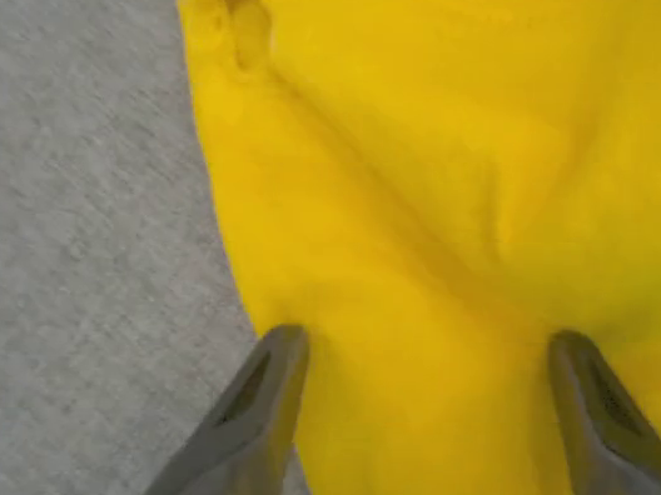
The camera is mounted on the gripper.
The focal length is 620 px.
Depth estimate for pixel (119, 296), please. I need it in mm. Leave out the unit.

111

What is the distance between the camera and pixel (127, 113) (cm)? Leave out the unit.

11.7

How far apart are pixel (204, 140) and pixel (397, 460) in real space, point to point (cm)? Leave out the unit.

6.5

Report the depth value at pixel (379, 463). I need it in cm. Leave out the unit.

10.2

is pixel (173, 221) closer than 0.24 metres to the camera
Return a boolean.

true

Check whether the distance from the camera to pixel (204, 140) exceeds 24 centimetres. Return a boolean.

false

